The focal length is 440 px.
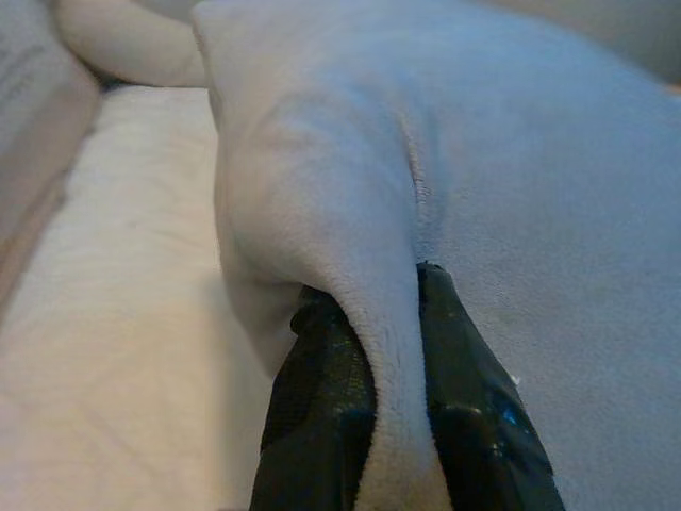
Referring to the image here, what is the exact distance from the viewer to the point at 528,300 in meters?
0.100

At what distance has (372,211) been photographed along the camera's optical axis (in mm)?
74

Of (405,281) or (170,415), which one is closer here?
(405,281)

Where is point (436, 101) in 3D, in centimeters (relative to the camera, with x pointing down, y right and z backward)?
(-4.4, 2.6, -12.0)

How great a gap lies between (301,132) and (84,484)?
1.031 feet

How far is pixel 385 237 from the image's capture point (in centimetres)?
7.1

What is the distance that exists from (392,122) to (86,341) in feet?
1.271

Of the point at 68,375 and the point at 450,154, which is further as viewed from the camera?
the point at 68,375

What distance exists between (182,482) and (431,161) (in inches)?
11.41

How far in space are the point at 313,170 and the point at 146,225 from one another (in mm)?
530

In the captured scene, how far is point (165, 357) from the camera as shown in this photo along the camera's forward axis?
0.380m

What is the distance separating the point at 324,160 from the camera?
0.266 ft

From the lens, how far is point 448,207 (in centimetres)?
10.6

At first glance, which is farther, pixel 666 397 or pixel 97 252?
pixel 97 252

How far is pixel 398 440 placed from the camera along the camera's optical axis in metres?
0.058

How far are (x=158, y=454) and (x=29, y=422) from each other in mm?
105

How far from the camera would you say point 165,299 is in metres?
0.438

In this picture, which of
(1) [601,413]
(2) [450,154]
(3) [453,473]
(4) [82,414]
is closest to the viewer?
(3) [453,473]

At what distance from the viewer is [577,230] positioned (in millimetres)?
112

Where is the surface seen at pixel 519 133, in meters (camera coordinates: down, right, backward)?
(-0.036, 0.050, -0.124)

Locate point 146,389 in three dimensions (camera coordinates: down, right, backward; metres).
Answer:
(0.106, -0.161, -0.353)

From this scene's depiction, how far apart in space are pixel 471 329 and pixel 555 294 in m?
0.044

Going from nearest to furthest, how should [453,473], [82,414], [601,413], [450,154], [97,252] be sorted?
[453,473]
[601,413]
[450,154]
[82,414]
[97,252]
